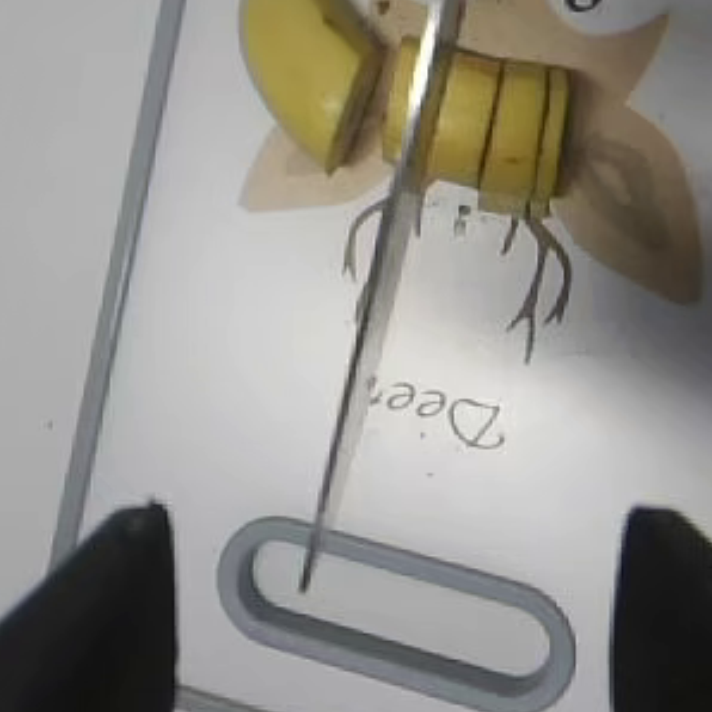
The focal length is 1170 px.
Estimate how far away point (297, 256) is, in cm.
35.5
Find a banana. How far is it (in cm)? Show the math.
Position in the image: (311, 51)
Edges: (239, 23), (349, 0)
Size in the image = √((349 − 239)² + (23 − 0)²) = 112 px
True size ≈ 3.2 cm
Depth = focal length × true size / size in the image = 1170 × 3.2 / 112 = 33.4 cm
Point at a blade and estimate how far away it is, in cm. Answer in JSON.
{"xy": [440, 34], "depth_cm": 32.9}
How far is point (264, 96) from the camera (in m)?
0.333
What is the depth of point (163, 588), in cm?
11.3
